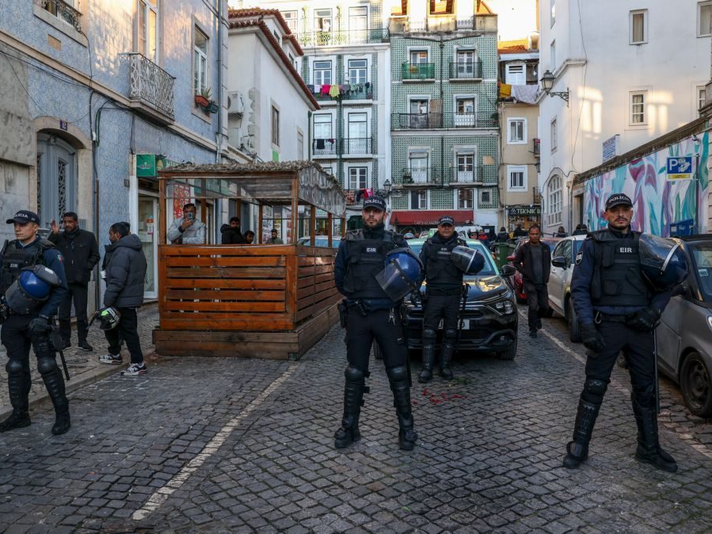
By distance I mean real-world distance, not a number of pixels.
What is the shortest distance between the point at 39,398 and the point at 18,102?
4.89 metres

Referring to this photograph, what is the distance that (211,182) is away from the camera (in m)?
9.46

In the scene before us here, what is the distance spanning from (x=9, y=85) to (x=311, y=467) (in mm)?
7271

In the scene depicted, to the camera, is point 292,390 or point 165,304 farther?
point 165,304

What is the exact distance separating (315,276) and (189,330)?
2368 millimetres

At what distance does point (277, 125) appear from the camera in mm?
22559

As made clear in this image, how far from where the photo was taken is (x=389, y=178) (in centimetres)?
3960

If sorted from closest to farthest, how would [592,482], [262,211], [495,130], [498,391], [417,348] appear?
[592,482]
[498,391]
[417,348]
[262,211]
[495,130]

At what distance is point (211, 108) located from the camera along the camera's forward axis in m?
16.0

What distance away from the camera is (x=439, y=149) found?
130 ft

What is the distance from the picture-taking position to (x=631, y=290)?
421cm

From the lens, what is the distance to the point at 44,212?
9.72m

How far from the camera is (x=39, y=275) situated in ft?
16.1

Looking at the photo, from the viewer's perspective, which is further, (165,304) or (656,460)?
(165,304)

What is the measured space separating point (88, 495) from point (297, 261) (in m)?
4.76

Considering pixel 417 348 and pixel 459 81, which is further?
pixel 459 81

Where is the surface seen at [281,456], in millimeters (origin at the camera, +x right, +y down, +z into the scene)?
(-544, 1384, 4402)

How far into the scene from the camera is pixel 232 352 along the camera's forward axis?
7974 mm

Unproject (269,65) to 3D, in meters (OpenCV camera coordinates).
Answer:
(-2.98, -6.95, 20.81)

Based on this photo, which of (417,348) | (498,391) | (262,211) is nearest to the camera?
(498,391)

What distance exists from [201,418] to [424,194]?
35.3 metres

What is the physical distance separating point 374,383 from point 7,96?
21.1 feet

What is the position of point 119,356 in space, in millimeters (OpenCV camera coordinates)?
(-2929, 1106, 7480)
